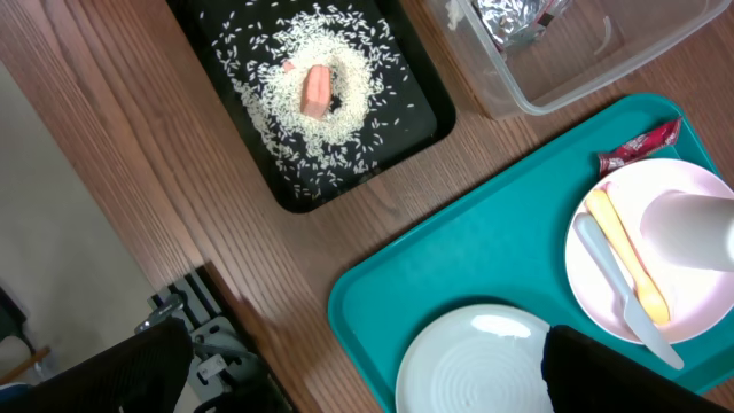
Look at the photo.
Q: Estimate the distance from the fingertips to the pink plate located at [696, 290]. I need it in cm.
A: 44.5 cm
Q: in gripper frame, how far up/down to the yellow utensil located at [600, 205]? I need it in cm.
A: down: 8.9 cm
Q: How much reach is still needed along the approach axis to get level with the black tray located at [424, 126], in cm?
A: 30.6 cm
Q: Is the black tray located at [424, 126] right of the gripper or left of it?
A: right
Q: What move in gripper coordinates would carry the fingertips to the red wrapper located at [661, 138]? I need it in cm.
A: right: 29.1 cm; down: 2.7 cm; forward: 29.0 cm
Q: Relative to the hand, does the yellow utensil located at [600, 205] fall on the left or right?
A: right
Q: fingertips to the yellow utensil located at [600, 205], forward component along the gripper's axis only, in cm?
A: 26.2 cm
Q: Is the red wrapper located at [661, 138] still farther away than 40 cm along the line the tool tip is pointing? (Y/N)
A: N
